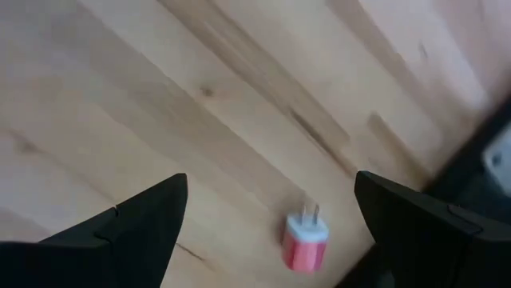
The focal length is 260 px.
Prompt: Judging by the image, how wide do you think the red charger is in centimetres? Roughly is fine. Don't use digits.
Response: Three centimetres

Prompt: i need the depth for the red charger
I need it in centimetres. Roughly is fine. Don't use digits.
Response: Nineteen centimetres

